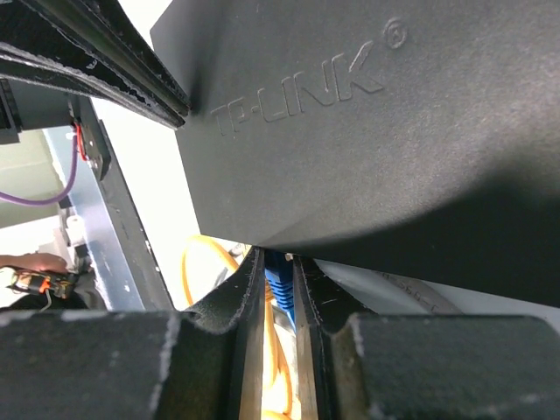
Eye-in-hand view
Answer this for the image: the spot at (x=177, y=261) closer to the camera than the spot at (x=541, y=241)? no
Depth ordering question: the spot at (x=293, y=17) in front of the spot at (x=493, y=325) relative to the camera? no
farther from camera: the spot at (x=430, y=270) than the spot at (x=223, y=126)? no
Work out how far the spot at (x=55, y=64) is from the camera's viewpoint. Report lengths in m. That's 0.102 m.
